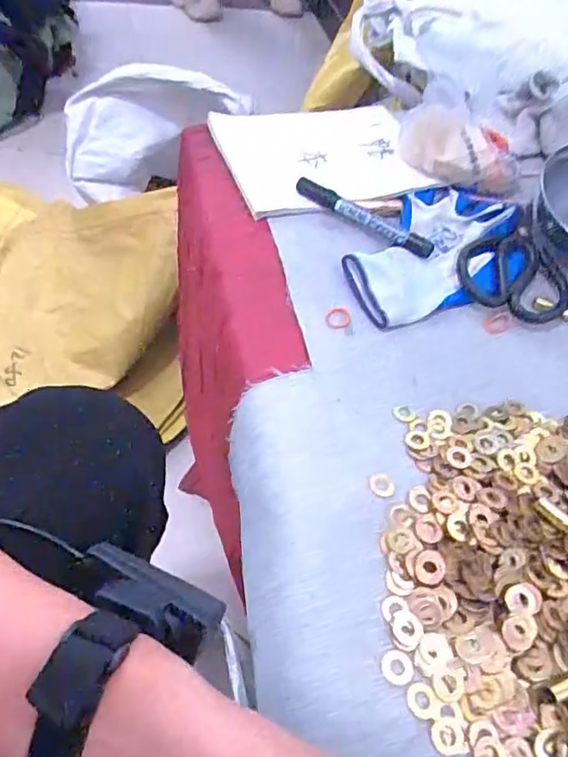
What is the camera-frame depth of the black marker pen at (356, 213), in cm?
50.1
